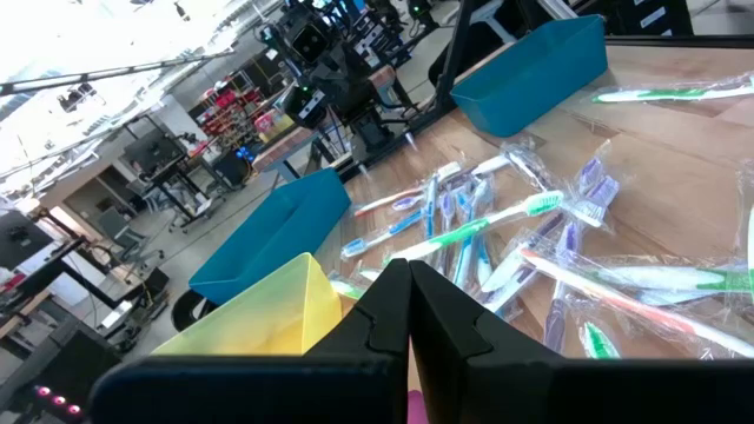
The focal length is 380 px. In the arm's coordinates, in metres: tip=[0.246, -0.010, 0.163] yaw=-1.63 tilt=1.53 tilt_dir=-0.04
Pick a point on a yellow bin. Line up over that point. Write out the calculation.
Yellow bin: at (280, 316)
Spot straight below the gripper: below the picture
Error right in the picture ≈ -0.244 m
Error up in the picture ≈ 0.297 m
Picture right, in the arm's axes = (cos(yaw), sin(yaw)) = (cos(-1.63), sin(-1.63)) = (-0.059, -0.998)
Picture up, in the arm's axes = (-sin(yaw), cos(yaw)) = (0.998, -0.059)
Move = error right × picture right + error up × picture up = -0.244 × (-0.059, -0.998) + 0.297 × (0.998, -0.059) = (0.311, 0.226) m
Target = tip + move = (0.246, -0.010) + (0.311, 0.226) = (0.557, 0.216) m
Distance to move = √(0.311² + 0.226²) = 0.384 m
Lined up before moving (within 0.02 m)? 0.384 ≥ 0.02, so no
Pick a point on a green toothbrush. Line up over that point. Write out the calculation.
Green toothbrush: at (543, 201)
Spot straight below the gripper: below the picture
Error right in the picture ≈ 0.080 m
Error up in the picture ≈ 0.224 m
Picture right, in the arm's axes = (cos(yaw), sin(yaw)) = (cos(-1.63), sin(-1.63)) = (-0.059, -0.998)
Picture up, in the arm's axes = (-sin(yaw), cos(yaw)) = (0.998, -0.059)
Move = error right × picture right + error up × picture up = 0.080 × (-0.059, -0.998) + 0.224 × (0.998, -0.059) = (0.219, -0.093) m
Target = tip + move = (0.246, -0.010) + (0.219, -0.093) = (0.465, -0.103) m
Distance to move = √(0.219² + (-0.093)²) = 0.238 m
Lined up before moving (within 0.02 m)? 0.238 ≥ 0.02, so no
